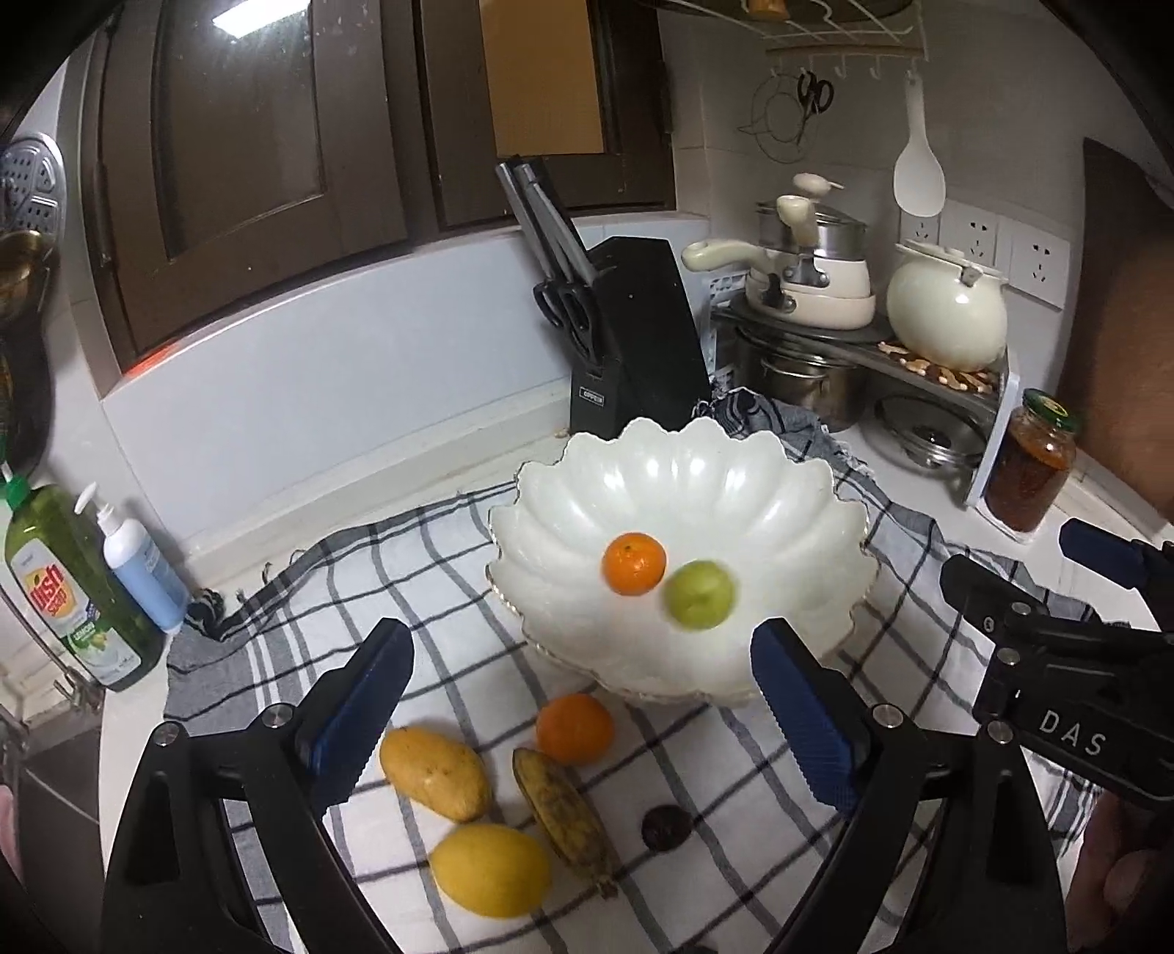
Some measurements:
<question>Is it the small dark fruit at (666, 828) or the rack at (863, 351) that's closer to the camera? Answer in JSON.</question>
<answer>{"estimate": "small dark fruit"}</answer>
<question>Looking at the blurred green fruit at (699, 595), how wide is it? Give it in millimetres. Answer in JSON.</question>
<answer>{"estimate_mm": 52}</answer>
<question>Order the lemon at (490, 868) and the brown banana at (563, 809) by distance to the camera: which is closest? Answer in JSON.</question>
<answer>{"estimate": "lemon"}</answer>
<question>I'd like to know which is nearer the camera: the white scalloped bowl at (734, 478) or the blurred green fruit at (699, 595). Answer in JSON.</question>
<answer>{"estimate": "blurred green fruit"}</answer>
